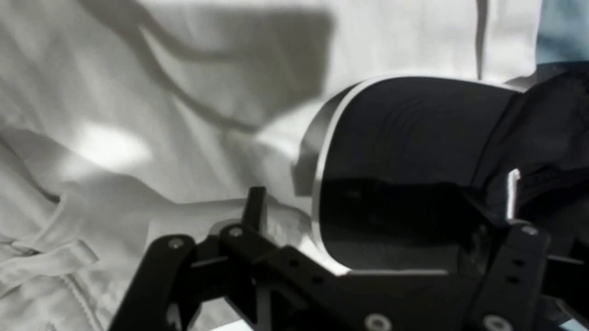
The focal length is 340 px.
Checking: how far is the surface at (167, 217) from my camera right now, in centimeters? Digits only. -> 16.4
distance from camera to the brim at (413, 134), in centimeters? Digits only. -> 17.0
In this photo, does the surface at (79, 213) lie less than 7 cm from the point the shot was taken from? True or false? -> false
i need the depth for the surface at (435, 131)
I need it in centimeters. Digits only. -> 17.1
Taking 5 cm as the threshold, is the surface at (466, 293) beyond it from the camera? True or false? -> true
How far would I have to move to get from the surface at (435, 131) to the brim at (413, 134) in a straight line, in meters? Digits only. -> 0.011
